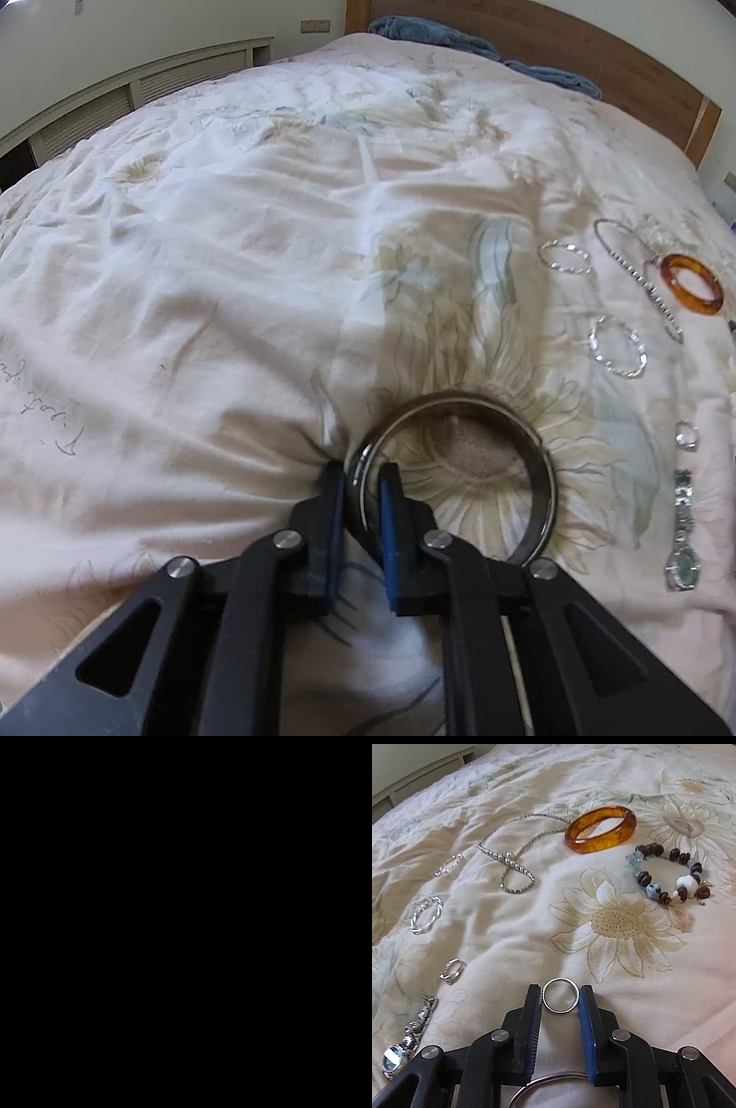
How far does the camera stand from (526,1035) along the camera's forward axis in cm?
7.5

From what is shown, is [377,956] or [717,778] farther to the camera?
[717,778]

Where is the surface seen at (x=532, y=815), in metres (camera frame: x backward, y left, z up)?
(-0.265, 0.028, 0.140)

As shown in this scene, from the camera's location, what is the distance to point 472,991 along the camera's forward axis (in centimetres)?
12.7

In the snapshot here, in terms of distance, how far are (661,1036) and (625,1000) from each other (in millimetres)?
27

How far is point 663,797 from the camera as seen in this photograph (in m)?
0.25

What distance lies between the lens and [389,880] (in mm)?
212

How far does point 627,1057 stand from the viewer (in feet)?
0.20

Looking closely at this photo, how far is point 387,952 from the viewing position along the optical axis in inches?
6.41

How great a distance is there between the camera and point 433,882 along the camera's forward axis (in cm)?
21.7

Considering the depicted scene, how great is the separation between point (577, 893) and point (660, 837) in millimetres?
107

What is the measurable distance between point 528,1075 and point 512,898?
0.458 ft

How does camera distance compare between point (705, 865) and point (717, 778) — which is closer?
point (705, 865)

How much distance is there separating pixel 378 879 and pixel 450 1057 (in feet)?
0.83

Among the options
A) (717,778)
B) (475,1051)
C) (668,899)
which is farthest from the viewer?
(717,778)

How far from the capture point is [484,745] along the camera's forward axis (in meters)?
1.51

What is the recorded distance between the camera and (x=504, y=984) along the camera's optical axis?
128 mm

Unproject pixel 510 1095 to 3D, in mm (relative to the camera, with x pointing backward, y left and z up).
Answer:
(-92, 23, -86)

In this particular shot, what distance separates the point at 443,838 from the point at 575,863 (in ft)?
0.60

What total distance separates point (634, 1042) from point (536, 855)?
0.19 meters

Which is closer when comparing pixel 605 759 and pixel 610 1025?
pixel 610 1025

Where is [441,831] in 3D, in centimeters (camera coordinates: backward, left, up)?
(-25.5, 14.7, 12.3)

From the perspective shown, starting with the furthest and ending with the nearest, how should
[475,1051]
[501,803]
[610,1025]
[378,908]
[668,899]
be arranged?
[501,803] → [378,908] → [668,899] → [610,1025] → [475,1051]
